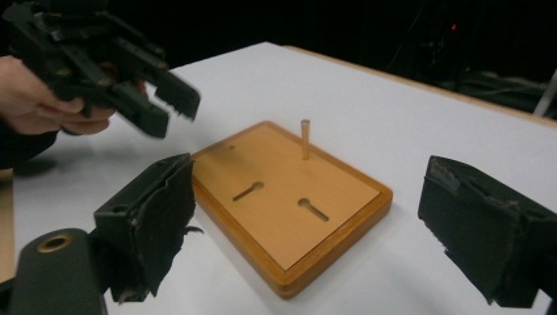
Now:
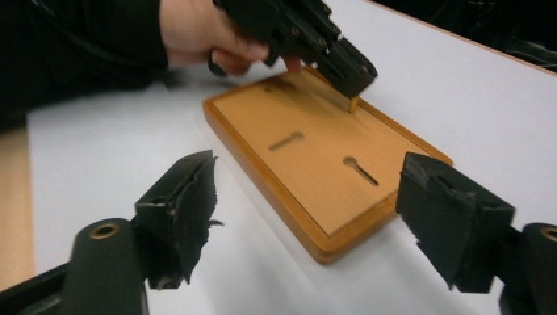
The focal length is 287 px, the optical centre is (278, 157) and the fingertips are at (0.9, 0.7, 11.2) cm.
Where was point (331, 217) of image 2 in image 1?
[287, 253]
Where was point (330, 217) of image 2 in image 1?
[286, 253]
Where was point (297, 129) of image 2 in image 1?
[258, 179]
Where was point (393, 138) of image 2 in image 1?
[342, 177]
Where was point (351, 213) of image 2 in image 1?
[305, 248]
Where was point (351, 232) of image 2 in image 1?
[305, 266]
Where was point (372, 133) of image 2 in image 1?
[323, 175]
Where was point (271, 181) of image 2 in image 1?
[233, 228]
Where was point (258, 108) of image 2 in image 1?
[223, 163]
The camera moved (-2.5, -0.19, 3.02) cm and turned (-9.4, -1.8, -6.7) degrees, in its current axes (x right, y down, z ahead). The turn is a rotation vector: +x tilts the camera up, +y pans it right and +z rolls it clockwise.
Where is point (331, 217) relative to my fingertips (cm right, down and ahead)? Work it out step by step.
In image 1: (287, 253)
Lens distortion: small
Corrected for the turn = (287, 253) rotated by (9.4, 1.8, 6.7) degrees = (287, 204)
Disparity in x = 287 − 331 = -44 px
Pixels from centre = 287 − 278 = 9 px
Depth = (focal length × move right − pixels from centre × move ahead) / disparity = (287 × (-2.5) − 9 × 3.02) / (-44) = (-717.5 − 27.18) / (-44) = -744.68 / (-44) = 16.9 cm
Right of the camera = (x − centre x) × depth / focal length = (331 − 278) × 16.9 / 287 = 3.1 cm
Down from the camera = (y − centre y) × depth / focal length = (217 − 157) × 16.9 / 287 = 3.5 cm
From the fingertips = (right, down, depth) − fingertips = (3.1, 3.5, 16.9) − (0.9, 0.7, 11.2) = (2.2, 2.8, 5.7) cm
Would closing now pinch that exact spot? no
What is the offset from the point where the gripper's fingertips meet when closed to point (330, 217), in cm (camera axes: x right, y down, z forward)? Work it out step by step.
In image 1: (286, 253)
Lens distortion: small
Corrected for the turn = (286, 253) rotated by (9.4, 1.8, 6.7) degrees = (286, 204)
Disparity in x = 286 − 330 = -44 px
Pixels from centre = 286 − 278 = 8 px
Depth = (focal length × move right − pixels from centre × move ahead) / disparity = (287 × (-2.5) − 8 × 3.02) / (-44) = (-717.5 − 24.16) / (-44) = -741.66 / (-44) = 16.9 cm
Right of the camera = (x − centre x) × depth / focal length = (330 − 278) × 16.9 / 287 = 3.1 cm
Down from the camera = (y − centre y) × depth / focal length = (217 − 157) × 16.9 / 287 = 3.5 cm
From the fingertips = (right, down, depth) − fingertips = (3.1, 3.5, 16.9) − (0.9, 0.7, 11.2) = (2.2, 2.8, 5.7) cm
Would closing now pinch that exact spot? no
